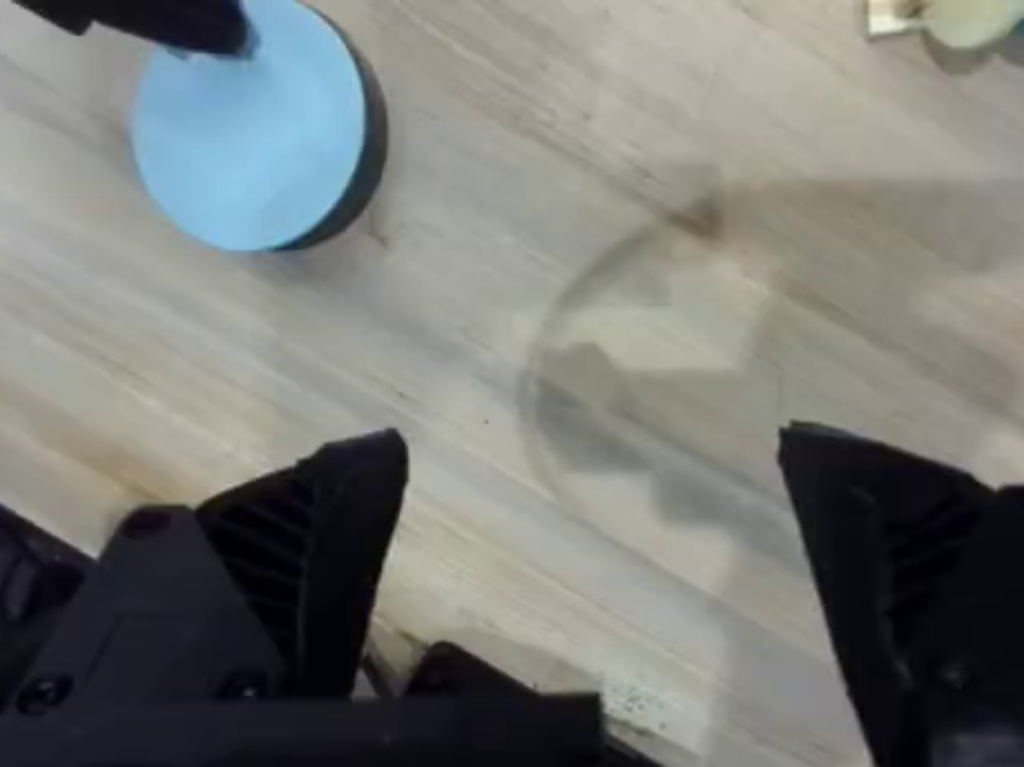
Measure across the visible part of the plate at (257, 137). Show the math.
Physical span: about 11.9 cm
Edges: (150, 197), (369, 71)
Span in pixels = sqrt((369 - 150)^2 + (197 - 71)^2) = 253 px
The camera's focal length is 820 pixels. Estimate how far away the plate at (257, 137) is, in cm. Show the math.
Depth = focal length * physical span / span in pixels = 820 * 11.9 / 253 = 38.6 cm
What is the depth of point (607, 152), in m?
0.365
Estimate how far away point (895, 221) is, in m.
0.356
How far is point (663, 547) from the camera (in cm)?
40.6
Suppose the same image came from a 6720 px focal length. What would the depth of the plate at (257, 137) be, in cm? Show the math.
Depth = focal length * physical span / span in pixels = 6720 * 11.9 / 253 = 316.1 cm
